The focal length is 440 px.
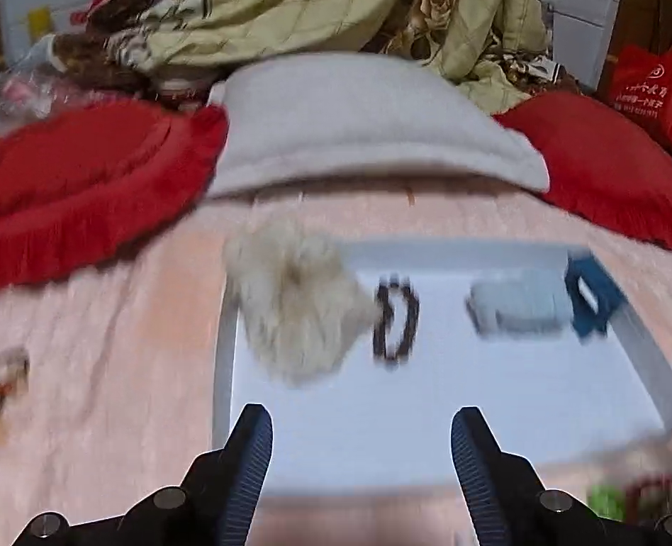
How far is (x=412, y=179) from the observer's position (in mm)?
520

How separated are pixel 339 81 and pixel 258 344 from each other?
1.099 feet

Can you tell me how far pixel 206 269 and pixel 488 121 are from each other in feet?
1.166

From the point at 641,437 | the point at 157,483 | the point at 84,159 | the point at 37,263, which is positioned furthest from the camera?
the point at 84,159

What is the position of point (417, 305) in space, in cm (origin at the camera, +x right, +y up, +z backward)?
(6.5, -2.6, -34.2)

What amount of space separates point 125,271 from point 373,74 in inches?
14.05

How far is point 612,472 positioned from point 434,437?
133mm

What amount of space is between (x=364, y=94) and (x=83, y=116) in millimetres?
336

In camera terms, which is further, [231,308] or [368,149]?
[368,149]

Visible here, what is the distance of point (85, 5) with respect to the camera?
2.743 ft

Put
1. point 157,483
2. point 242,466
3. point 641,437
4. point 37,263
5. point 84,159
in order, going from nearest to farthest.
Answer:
1. point 242,466
2. point 157,483
3. point 641,437
4. point 37,263
5. point 84,159

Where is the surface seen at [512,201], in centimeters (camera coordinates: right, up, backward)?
(20.7, 8.7, -48.2)

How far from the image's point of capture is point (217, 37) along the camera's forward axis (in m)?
0.760

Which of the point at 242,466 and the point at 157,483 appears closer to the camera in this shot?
the point at 242,466

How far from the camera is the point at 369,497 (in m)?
0.226

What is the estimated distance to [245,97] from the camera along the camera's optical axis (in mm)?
477

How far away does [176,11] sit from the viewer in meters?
0.792

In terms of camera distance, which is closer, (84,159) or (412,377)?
(412,377)

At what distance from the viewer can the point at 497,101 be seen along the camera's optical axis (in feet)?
3.037

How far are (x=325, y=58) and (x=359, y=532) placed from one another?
1.757 feet

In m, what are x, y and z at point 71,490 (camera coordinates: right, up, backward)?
(-0.168, -0.130, -0.212)

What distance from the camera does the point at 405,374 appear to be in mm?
296

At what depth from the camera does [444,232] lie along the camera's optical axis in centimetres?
43.4
